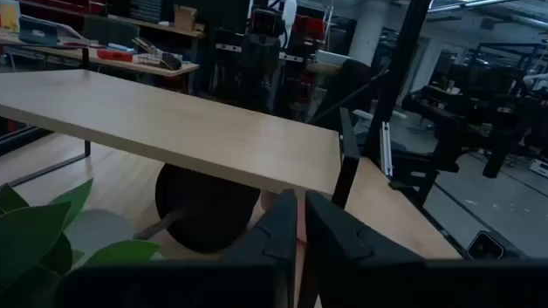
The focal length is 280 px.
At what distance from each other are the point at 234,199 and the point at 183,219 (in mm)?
63

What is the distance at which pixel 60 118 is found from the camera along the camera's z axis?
24.4cm

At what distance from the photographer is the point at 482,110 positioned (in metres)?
0.64

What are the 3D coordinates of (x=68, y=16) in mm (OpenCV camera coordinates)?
(-3236, -2171, 4438)

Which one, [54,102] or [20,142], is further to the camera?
[20,142]

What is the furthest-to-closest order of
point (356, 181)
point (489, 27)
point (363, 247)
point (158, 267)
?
point (489, 27), point (356, 181), point (363, 247), point (158, 267)

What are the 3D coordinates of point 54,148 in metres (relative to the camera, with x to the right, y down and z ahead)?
(-0.374, -0.009, 0.479)

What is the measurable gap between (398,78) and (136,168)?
63.5 cm

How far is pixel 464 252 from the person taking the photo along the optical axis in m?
0.44

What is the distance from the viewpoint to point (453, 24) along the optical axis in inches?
136.03

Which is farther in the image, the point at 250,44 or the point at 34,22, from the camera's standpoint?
the point at 34,22

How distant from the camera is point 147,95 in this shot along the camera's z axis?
0.38 meters

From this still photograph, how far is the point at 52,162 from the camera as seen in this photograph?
0.44m

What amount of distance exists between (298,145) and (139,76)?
88.90 inches

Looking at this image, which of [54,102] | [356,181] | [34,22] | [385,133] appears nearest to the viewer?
[54,102]

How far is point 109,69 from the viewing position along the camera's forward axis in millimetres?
2133

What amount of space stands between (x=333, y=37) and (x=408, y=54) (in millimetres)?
3134

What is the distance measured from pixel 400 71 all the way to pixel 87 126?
2.264ft

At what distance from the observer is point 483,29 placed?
3.41 meters

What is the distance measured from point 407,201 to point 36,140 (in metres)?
0.72

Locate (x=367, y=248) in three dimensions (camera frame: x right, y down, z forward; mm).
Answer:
(21, 21, 62)

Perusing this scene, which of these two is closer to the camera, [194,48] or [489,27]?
[489,27]

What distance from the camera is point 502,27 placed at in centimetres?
338.1
